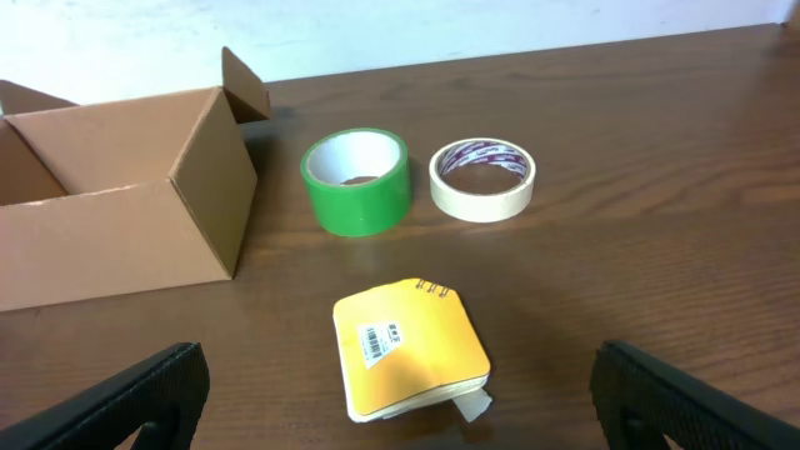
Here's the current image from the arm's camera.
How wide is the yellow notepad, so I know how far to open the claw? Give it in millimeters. 79 mm
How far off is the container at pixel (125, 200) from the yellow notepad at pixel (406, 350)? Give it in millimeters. 193 mm
